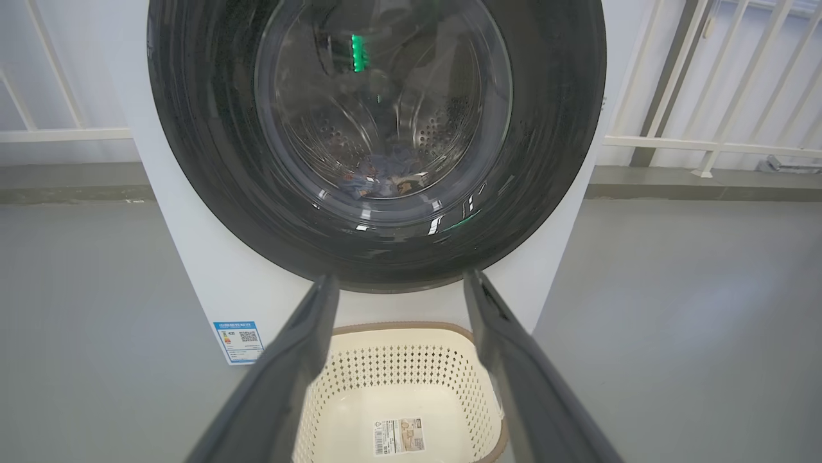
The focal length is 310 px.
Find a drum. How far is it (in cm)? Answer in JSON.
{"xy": [444, 128], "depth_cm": 41.0}
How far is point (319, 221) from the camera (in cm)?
41.2
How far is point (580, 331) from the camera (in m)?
0.682
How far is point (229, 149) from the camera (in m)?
0.346
